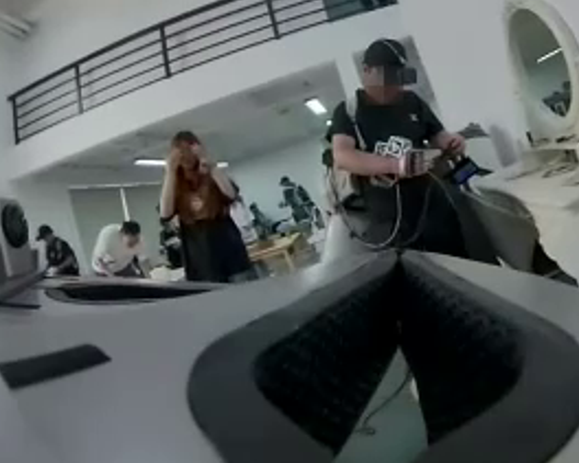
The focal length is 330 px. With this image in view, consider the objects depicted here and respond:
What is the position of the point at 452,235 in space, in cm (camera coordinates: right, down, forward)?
(65.8, 5.4, 131.3)

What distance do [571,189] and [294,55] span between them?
302.2 cm

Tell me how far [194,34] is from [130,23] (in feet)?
2.878

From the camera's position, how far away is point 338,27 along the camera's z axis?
2971 millimetres

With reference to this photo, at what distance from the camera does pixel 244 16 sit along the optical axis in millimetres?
3186

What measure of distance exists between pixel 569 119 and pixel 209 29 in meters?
3.565

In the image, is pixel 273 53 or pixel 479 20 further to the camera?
pixel 273 53

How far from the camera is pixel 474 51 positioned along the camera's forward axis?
1.531 metres

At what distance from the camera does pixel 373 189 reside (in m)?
1.350

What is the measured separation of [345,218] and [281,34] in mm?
2602

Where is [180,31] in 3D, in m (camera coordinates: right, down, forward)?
(-1.335, -2.031, 3.317)

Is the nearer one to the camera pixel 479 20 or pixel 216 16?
pixel 479 20

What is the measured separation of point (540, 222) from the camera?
38.88 inches

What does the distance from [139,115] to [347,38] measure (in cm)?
246.8

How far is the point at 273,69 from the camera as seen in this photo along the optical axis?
3.238 meters

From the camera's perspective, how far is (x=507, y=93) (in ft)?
4.486

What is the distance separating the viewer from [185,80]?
3.460 metres

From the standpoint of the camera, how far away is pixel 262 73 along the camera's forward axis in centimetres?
327.7

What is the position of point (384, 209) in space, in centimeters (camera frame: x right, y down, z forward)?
(37.9, -7.6, 134.7)

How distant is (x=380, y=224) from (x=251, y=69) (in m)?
2.647
